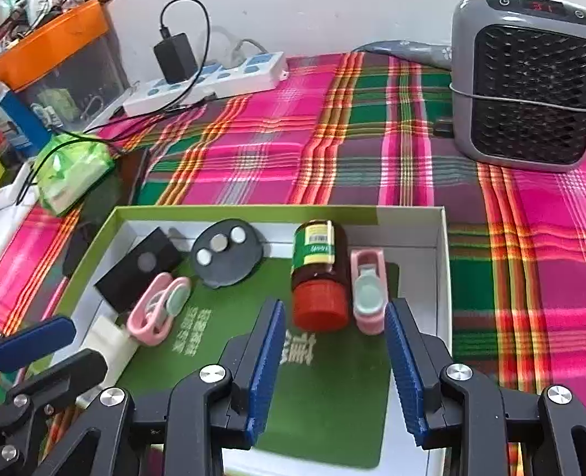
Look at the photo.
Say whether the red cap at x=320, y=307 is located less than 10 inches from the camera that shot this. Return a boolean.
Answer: true
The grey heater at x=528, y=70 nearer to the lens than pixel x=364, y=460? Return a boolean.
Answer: false
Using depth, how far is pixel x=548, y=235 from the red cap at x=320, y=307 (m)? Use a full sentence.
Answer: A string stretched from pixel x=548, y=235 to the red cap at x=320, y=307 would measure 0.153 meters.
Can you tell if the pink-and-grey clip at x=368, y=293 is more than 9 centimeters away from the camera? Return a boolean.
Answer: true
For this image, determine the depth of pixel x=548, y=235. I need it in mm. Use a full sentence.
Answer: From where the picture was taken, pixel x=548, y=235 is about 174 millimeters away.
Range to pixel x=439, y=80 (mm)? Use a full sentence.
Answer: Pixel x=439, y=80 sits 330 millimeters from the camera.
